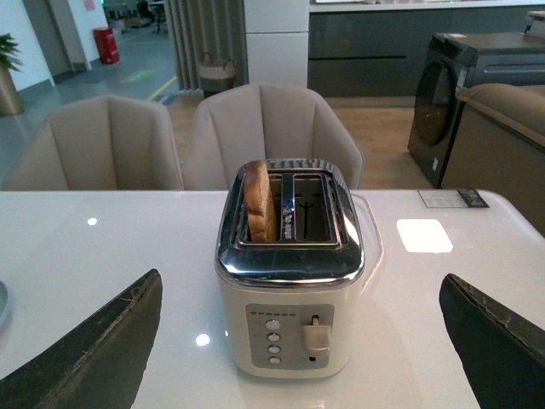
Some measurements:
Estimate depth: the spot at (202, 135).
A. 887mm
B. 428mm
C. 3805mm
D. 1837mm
A
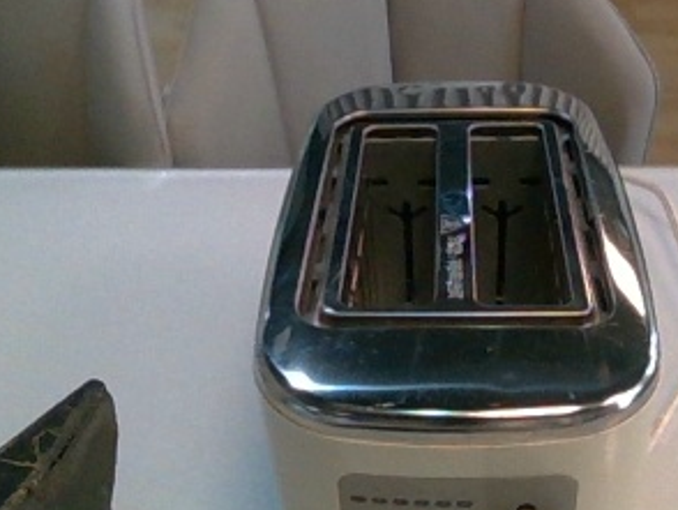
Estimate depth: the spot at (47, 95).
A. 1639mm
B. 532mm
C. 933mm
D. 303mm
C
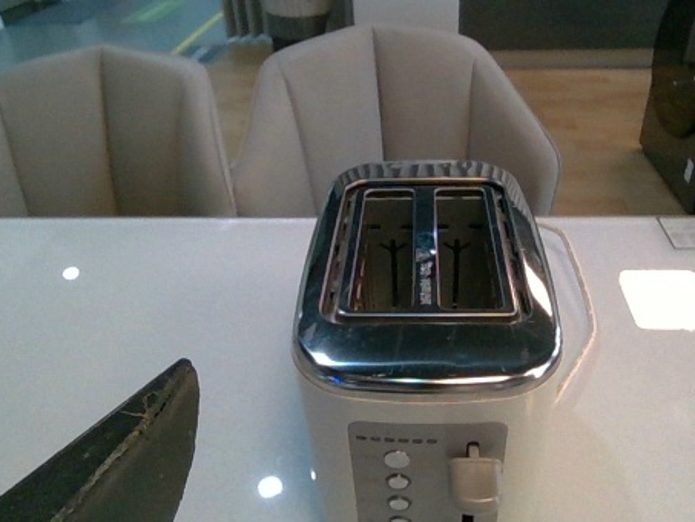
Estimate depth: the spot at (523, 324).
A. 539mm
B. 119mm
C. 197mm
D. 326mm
D
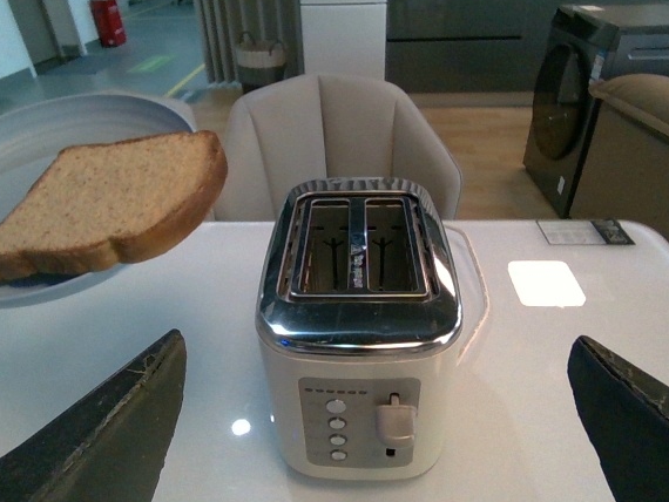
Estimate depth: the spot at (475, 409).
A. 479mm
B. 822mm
A
